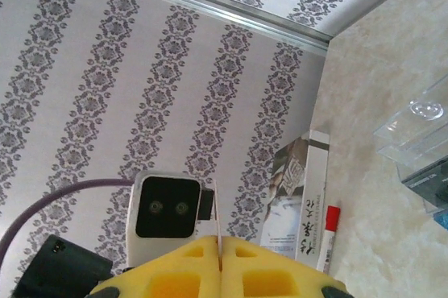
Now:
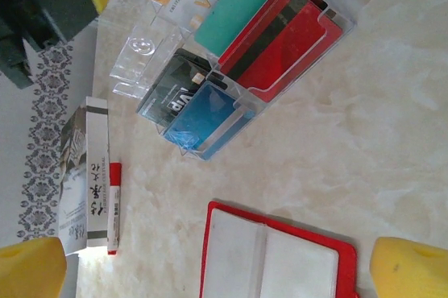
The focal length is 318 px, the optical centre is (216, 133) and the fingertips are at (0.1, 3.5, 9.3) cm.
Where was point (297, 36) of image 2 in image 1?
out of view
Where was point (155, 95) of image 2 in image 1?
[437, 171]
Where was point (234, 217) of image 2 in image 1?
out of view
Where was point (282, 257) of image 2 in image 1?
out of view
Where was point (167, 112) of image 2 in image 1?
[445, 191]
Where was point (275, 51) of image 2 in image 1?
out of view
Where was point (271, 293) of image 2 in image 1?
out of view
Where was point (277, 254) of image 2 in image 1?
out of view
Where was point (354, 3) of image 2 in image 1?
out of view
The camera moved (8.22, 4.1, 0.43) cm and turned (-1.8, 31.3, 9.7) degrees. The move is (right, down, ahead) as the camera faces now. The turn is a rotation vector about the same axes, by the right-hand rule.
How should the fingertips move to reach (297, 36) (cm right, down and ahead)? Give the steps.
In image 1: out of view, so can't triangulate
Depth by eye ~ 23.8 cm
Right of the camera = (x - centre x) * depth / focal length = (297 - 216) * 23.8 / 318 = 6.1 cm
Down from the camera = (y - centre y) * depth / focal length = (36 - 133) * 23.8 / 318 = -7.3 cm
Offset = (right, down, depth) - fingertips = (6.1, -7.3, 23.8) - (0.1, 3.5, 9.3) = (6.0, -10.8, 14.5) cm
Would closing now pinch that exact spot? no
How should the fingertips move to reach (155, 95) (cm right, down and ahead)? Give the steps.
In image 1: (437, 171)
Lens distortion: small
With the camera's turn undone = (437, 171) rotated by (1.8, -31.3, -9.7) degrees = (238, 137)
Parallax in x = 238 - 155 = 83 px
Pixels from centre = 238 - 216 = 22 px
Depth = (focal length * move right - pixels from centre * move ahead) / parallax = (318 * 8.22 - 22 * 0.43) / 83 = (2613.96 - 9.46) / 83 = 2604.5 / 83 = 31.4 cm
Right of the camera = (x - centre x) * depth / focal length = (155 - 216) * 31.4 / 318 = -6.0 cm
Down from the camera = (y - centre y) * depth / focal length = (95 - 133) * 31.4 / 318 = -3.8 cm
Offset = (right, down, depth) - fingertips = (-6.0, -3.8, 31.4) - (0.1, 3.5, 9.3) = (-6.1, -7.3, 22.1) cm
Would closing now pinch that exact spot? no
